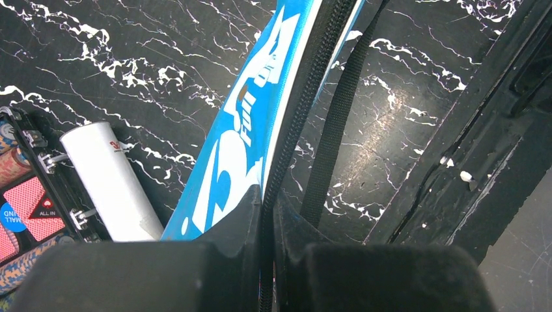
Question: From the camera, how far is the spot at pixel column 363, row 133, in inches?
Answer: It's 15.9 in away.

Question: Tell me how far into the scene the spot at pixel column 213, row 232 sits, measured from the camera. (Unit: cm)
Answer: Roughly 8.4 cm from the viewpoint.

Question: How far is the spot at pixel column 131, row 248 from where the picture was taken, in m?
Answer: Close to 0.033 m.

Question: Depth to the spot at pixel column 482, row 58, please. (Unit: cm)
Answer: It's roughly 38.3 cm from the lens.

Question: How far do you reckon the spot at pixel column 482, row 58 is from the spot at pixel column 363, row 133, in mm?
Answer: Around 189 mm, point to point.

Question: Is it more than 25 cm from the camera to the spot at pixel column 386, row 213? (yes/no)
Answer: Yes

